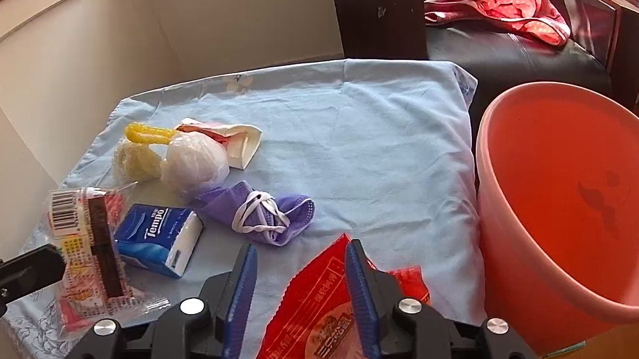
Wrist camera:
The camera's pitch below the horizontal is 46°.
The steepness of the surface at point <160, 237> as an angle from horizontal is 5°.
